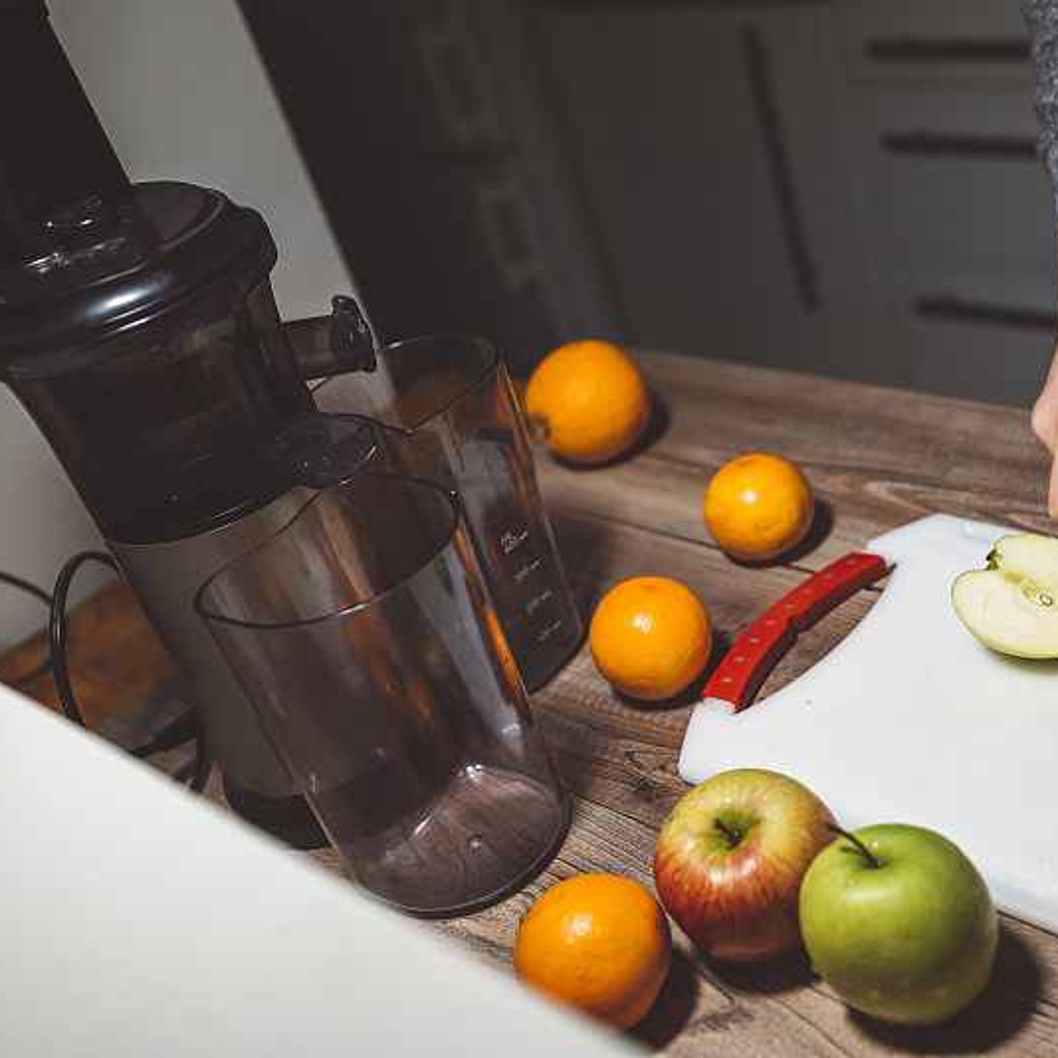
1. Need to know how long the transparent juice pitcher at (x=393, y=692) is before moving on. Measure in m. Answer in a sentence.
I'd say 0.179 m.
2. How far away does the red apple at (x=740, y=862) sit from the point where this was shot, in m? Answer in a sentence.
It's 0.596 m away.
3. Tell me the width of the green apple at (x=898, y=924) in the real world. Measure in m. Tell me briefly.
0.072 m
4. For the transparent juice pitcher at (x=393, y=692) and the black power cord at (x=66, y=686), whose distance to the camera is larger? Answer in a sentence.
The black power cord is more distant.
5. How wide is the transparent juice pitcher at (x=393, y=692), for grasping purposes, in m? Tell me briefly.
Best guess: 0.104 m.
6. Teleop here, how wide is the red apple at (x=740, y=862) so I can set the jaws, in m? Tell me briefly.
Looks like 0.072 m.
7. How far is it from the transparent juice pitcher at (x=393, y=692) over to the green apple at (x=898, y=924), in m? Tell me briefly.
Close to 0.220 m.
